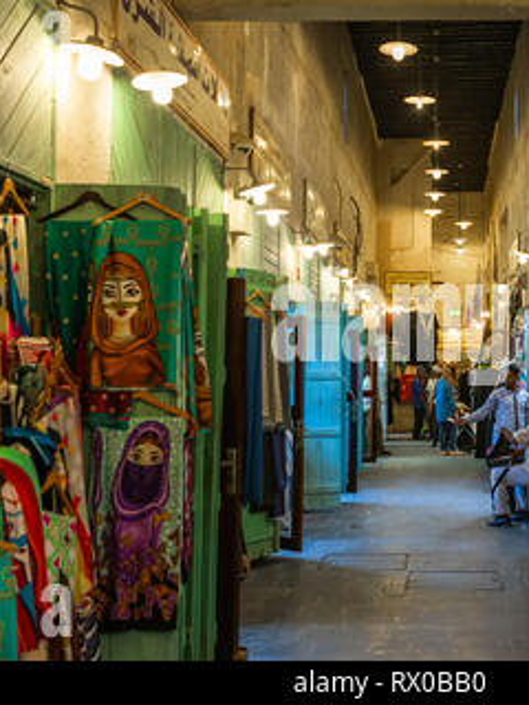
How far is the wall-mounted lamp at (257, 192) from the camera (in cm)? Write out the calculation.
Edge pixels: (237, 195), (275, 188)
Actual size ~ 30.2 cm
Apparent size = sqrt((275 - 237)**2 + (195 - 188)**2) = 39 px
Focal length ~ 860 px
Distance from the camera = focal length * actual size / apparent size = 860 * 30.2 / 39 = 665.9 cm
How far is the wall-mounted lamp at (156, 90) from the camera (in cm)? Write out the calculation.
Edge pixels: (131, 81), (188, 81)
Actual size ~ 28.1 cm
Apparent size = 188 - 131 = 57 px
Distance from the camera = focal length * actual size / apparent size = 860 * 28.1 / 57 = 424.0 cm
